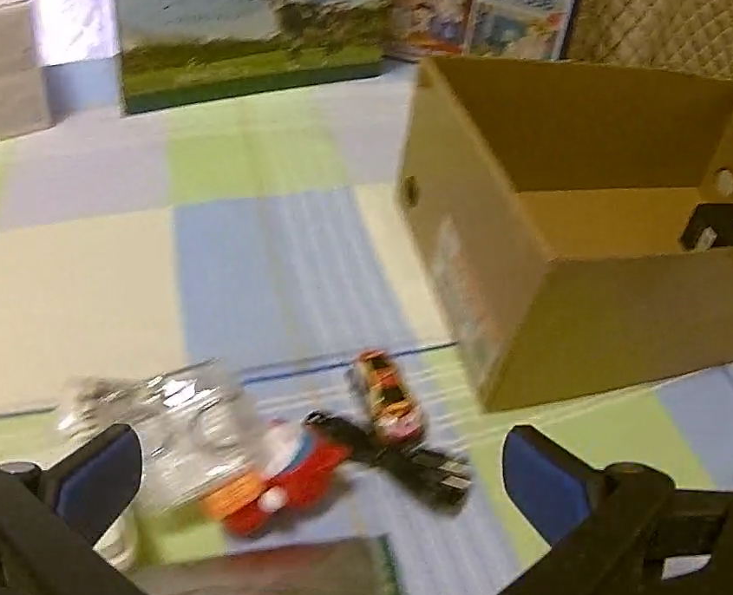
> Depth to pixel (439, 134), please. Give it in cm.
about 40.9cm
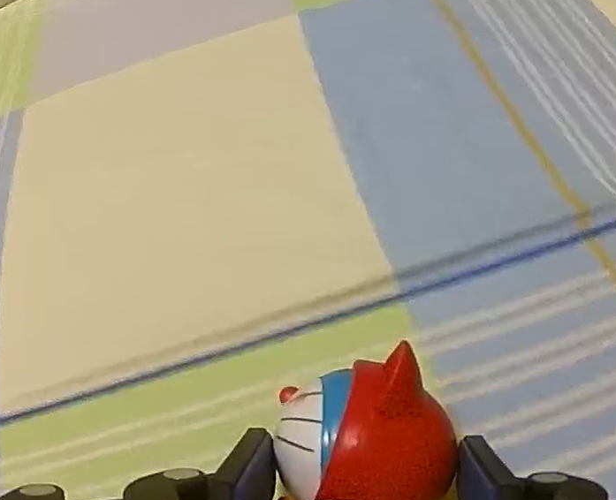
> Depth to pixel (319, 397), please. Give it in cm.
about 14.0cm
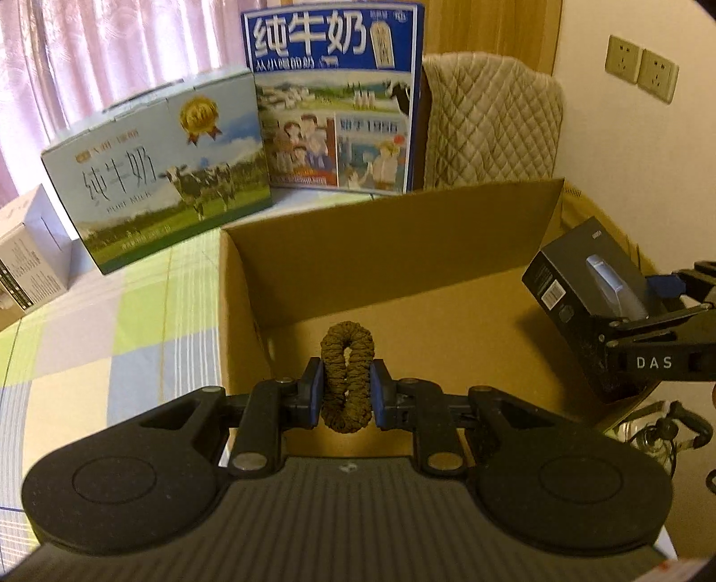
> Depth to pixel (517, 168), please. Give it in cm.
about 63.0cm
